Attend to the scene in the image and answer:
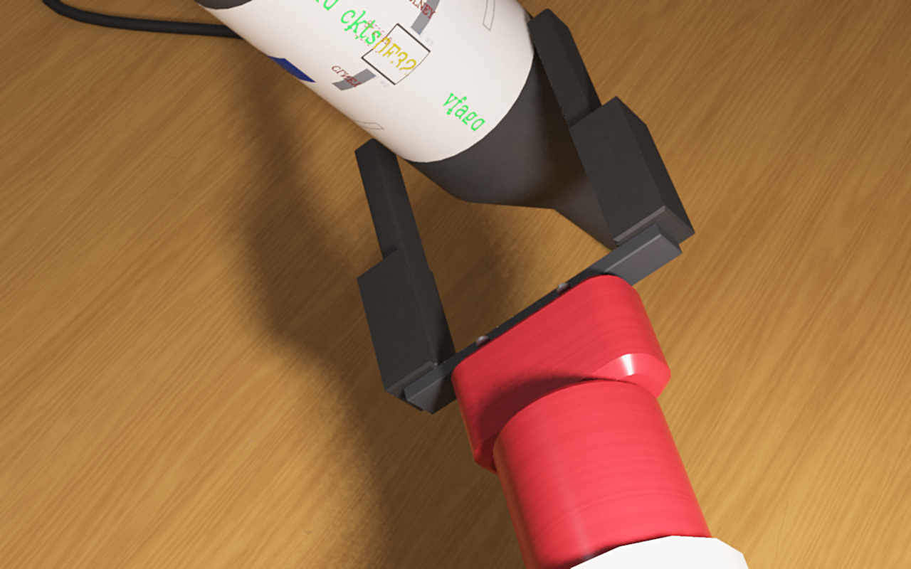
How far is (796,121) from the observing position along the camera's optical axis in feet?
2.532

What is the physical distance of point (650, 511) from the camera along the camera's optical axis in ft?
1.400

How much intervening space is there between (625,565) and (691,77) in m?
0.435

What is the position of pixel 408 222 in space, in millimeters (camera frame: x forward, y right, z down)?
(568, -18, -24)

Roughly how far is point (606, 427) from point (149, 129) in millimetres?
390

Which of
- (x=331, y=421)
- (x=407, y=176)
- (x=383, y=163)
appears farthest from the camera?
(x=407, y=176)

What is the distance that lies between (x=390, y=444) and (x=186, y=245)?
0.151 m

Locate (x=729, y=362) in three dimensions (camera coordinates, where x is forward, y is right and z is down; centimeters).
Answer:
(66.6, 12.3, 3.5)

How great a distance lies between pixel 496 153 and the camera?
0.569 meters

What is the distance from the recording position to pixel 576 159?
1.964 ft

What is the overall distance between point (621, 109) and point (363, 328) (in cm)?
20.8

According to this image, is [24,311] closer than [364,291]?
No

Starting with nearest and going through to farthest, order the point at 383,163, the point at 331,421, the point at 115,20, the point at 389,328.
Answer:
1. the point at 389,328
2. the point at 383,163
3. the point at 331,421
4. the point at 115,20

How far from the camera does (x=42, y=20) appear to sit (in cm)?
81.1

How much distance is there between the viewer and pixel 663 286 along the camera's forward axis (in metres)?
0.695

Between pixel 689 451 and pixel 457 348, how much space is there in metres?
0.113

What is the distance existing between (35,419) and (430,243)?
199 mm

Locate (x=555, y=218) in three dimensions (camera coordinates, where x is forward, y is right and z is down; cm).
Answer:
(72.2, 4.9, -3.2)

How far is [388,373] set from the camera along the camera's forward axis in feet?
1.721

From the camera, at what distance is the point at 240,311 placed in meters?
0.679

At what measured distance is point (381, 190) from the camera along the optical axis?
22.49 inches

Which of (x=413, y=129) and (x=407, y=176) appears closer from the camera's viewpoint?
(x=413, y=129)
